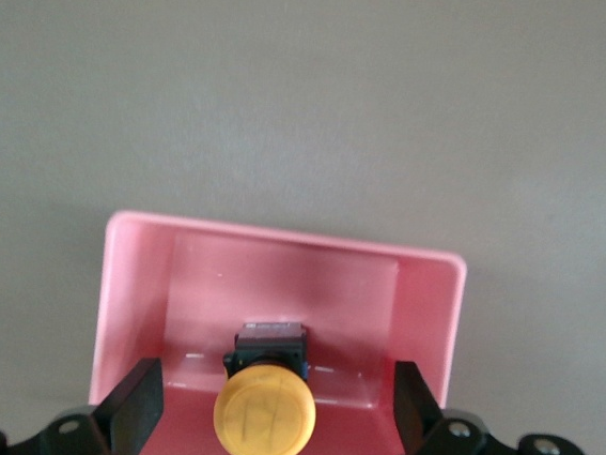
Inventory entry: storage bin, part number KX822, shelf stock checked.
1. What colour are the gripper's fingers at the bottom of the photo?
Black
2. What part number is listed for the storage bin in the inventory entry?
KX822
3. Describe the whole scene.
A pink rectangular bin sits on a plain grey surface, seen from above. Inside it is a round yellow piece attached to a dark block, and two black gripper fingers reach in from the bottom edge of the photo.
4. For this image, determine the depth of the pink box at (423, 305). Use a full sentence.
The camera's distance to the pink box at (423, 305) comes out to 20.6 cm.
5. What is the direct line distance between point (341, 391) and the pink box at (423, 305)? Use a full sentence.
The pink box at (423, 305) lies at a distance from point (341, 391) of about 7.9 cm.
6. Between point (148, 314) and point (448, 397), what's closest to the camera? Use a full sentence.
In this photo, of point (148, 314) and point (448, 397), the one closer to the camera is point (148, 314).
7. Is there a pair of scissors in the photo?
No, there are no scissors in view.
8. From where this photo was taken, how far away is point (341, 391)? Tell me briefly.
Looking through the camera, point (341, 391) is about 24.4 cm away.
